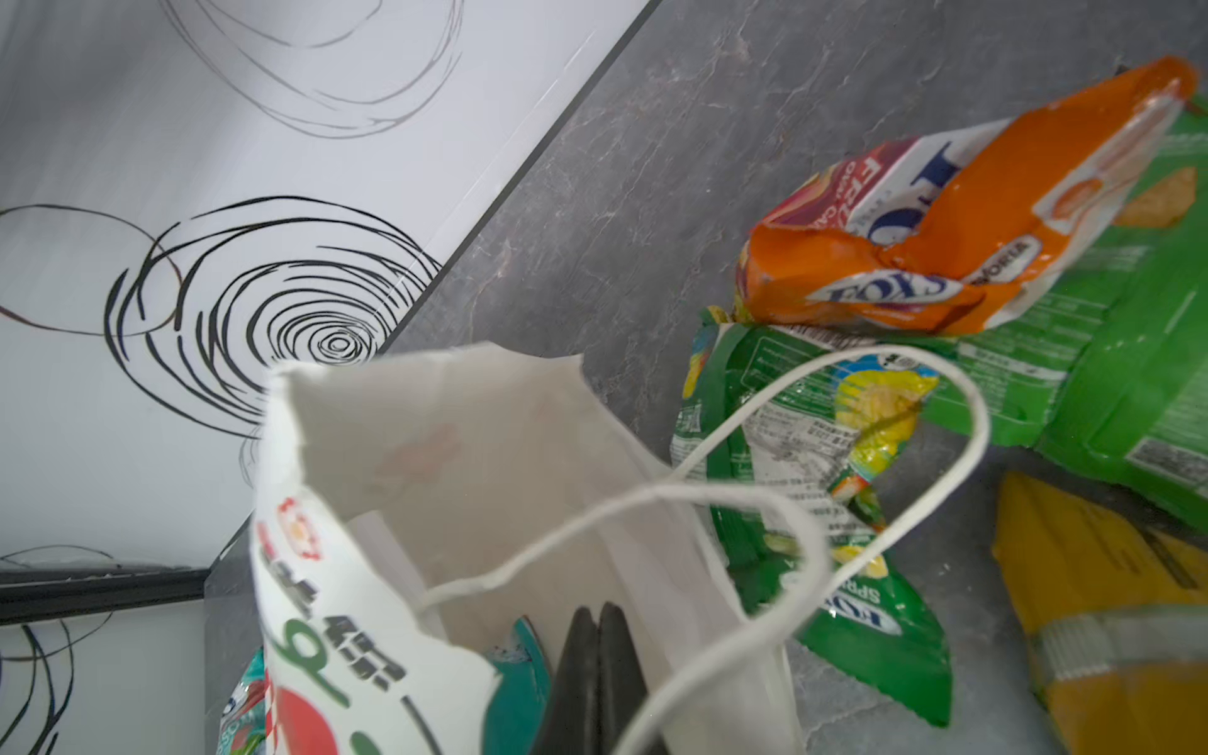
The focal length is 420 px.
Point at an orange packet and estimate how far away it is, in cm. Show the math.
Position in the image: (933, 231)
Opposite edges: (947, 132), (1006, 322)
Size in the image = sqrt((1006 - 947)^2 + (322 - 132)^2) = 199 px
Actual size ≈ 6.0 cm
Distance from the camera = focal length * actual size / size in the image = 420 * 6.0 / 199 = 12.7 cm
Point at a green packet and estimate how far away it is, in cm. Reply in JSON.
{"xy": [815, 444], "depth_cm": 16.9}
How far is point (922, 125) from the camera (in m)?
0.228
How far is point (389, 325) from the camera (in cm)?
49.3
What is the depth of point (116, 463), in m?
0.460
